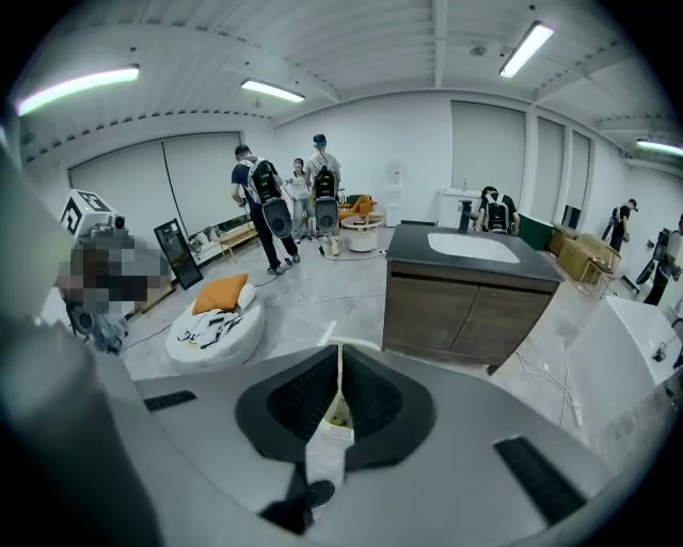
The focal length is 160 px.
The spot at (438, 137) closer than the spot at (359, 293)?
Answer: No.
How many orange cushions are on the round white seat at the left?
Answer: Just one
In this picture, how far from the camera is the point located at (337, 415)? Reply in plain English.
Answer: Around 0.69 meters.
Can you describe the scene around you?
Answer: You're in a bright room with white walls and long ceiling lights, where several people are standing or working, some of them wearing backpack-like gear. There's a wooden cabinet with a dark top and a white basin, a round white seat, and other furniture around the edges. Cables run across the pale floor, and your own gripper is in the foreground.
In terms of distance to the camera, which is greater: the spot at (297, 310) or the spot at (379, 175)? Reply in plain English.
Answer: I think the spot at (379, 175).
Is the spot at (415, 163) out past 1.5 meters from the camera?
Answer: Yes.
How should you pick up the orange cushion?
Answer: Squeeze it gently between your jaws and lift it slowly, since it's soft and will give under pressure.
